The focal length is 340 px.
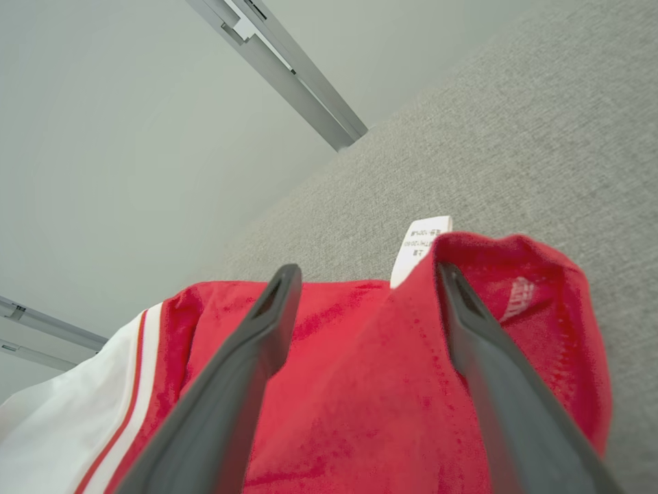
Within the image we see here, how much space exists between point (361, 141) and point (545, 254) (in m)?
0.232

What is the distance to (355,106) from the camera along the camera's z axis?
57.3 cm

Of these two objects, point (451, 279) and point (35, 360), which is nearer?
point (451, 279)

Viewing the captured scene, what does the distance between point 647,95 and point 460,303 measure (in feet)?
0.402

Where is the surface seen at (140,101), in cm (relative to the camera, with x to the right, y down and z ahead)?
(-31.7, -24.6, 58.9)

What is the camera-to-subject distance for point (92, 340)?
3.611 ft

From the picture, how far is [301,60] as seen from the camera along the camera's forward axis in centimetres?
52.8

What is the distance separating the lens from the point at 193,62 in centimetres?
54.2

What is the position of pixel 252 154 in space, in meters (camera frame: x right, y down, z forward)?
(-0.142, -0.174, 0.654)

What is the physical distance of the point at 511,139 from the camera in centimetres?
15.8

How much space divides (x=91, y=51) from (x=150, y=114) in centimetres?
11.6

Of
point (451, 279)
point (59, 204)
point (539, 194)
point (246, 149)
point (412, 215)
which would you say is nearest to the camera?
point (451, 279)

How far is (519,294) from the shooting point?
0.103 meters

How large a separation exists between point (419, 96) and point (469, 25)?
1.015ft

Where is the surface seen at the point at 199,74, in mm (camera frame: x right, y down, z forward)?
(-206, -276, 555)

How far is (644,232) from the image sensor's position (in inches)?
3.81

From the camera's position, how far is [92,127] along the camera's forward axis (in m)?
0.624

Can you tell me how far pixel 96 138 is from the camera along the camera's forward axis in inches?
25.16

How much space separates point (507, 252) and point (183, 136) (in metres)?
0.651

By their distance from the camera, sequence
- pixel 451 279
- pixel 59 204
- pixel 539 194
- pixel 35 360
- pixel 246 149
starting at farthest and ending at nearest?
1. pixel 35 360
2. pixel 59 204
3. pixel 246 149
4. pixel 539 194
5. pixel 451 279

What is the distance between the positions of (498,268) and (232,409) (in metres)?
0.085

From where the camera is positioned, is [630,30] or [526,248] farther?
[630,30]

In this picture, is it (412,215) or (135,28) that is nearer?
(412,215)
